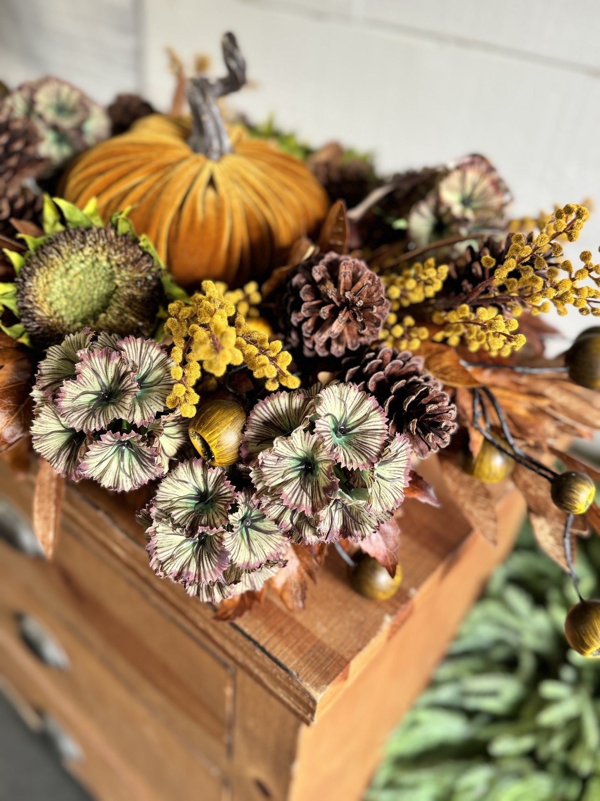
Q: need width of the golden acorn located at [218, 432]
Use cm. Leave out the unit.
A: 3
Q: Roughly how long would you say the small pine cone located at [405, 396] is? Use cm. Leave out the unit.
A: 6
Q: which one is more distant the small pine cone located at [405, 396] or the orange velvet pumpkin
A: orange velvet pumpkin
